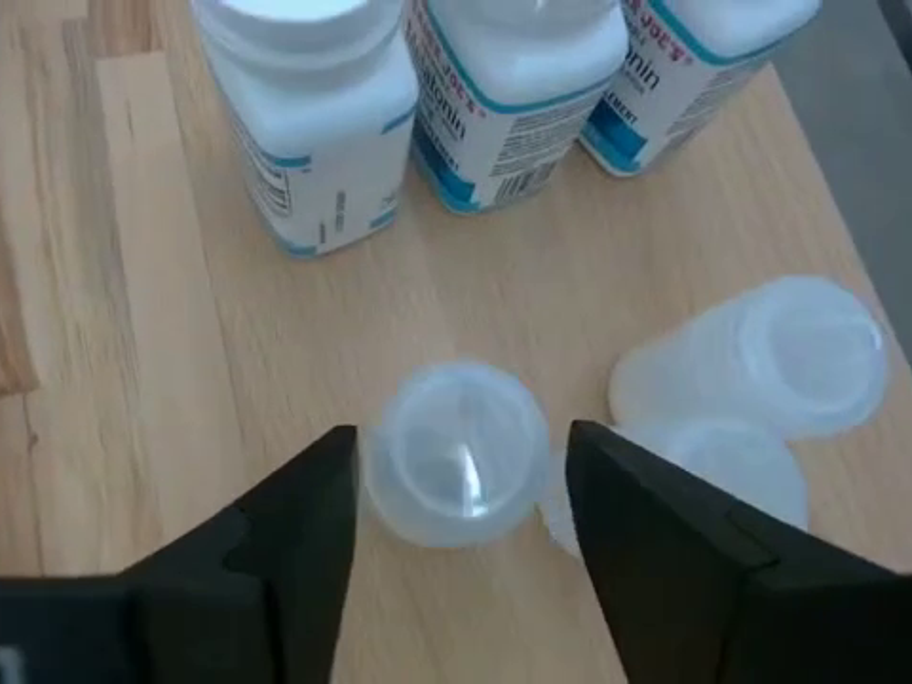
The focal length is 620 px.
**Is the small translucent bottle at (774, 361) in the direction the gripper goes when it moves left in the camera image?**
no

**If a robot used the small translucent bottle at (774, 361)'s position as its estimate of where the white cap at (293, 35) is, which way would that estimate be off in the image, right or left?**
right

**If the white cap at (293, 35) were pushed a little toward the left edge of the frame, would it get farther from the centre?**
yes

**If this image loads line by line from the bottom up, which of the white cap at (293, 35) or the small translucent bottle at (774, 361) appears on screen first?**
the small translucent bottle

